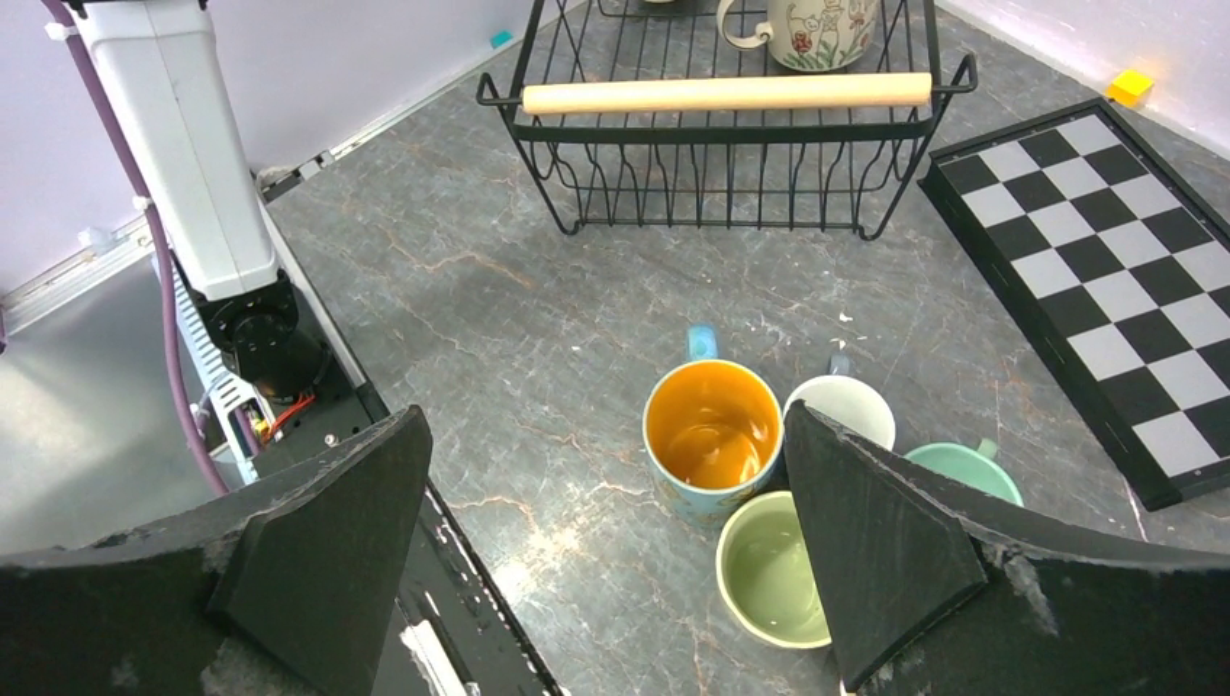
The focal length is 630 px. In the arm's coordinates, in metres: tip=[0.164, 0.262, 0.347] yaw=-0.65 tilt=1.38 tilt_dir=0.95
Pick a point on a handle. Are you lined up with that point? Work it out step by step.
Handle: pixel (885, 87)
Going straight down, the gripper lands at: (678, 597)
Offset right in the image ~ 0.144 m
Offset up in the image ~ 0.252 m
Image right, in the arm's axes = (cos(yaw), sin(yaw)) = (cos(-0.65), sin(-0.65)) = (0.796, -0.605)
Image up, in the arm's axes = (-sin(yaw), cos(yaw)) = (0.605, 0.796)
Move = offset right * image right + offset up * image up = 0.144 * (0.796, -0.605) + 0.252 * (0.605, 0.796) = (0.267, 0.113) m
New position = tip + move = (0.164, 0.262) + (0.267, 0.113) = (0.431, 0.375) m
Length of the move = sqrt(0.267**2 + 0.113**2) = 0.290 m
Lined up (within 0.02 m)? 0.290 >= 0.02, so no
